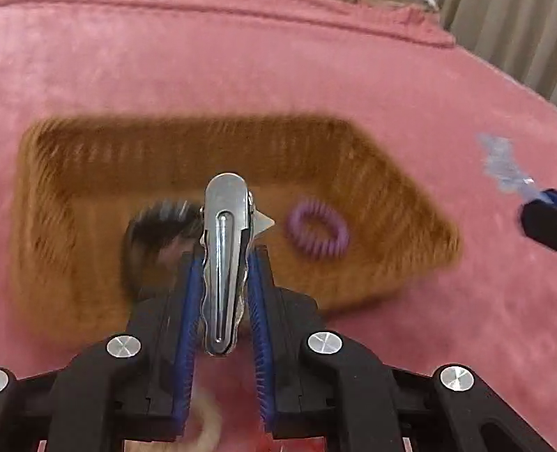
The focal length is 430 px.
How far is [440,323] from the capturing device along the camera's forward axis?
31.1 centimetres

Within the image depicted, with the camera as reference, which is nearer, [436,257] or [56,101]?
[436,257]

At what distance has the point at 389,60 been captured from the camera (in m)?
0.889

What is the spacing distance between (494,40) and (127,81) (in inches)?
76.74

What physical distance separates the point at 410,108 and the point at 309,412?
0.667 meters

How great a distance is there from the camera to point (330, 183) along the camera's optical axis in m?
0.395

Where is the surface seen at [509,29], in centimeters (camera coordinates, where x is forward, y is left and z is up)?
(170.1, -115.7, 88.4)

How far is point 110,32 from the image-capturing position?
2.051ft

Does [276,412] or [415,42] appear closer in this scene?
[276,412]

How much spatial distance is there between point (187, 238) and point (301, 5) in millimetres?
1038

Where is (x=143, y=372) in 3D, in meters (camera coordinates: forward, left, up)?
(0.079, 0.026, -0.030)

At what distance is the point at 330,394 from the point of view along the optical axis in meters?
0.075

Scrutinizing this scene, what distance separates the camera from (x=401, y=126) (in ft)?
1.936

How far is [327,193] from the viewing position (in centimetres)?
39.2

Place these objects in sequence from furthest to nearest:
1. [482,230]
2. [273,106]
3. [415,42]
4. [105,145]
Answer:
[415,42], [273,106], [482,230], [105,145]

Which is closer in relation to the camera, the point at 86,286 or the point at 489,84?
the point at 86,286

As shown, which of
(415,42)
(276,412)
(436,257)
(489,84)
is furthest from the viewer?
(415,42)

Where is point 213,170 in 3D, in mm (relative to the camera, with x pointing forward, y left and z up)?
(349, 53, 45)

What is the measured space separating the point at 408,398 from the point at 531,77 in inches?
80.47

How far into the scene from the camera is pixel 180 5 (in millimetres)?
817

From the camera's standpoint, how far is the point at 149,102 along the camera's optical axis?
18.18 inches

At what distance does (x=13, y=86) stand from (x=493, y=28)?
209.0 cm

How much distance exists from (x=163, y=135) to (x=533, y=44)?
6.401ft
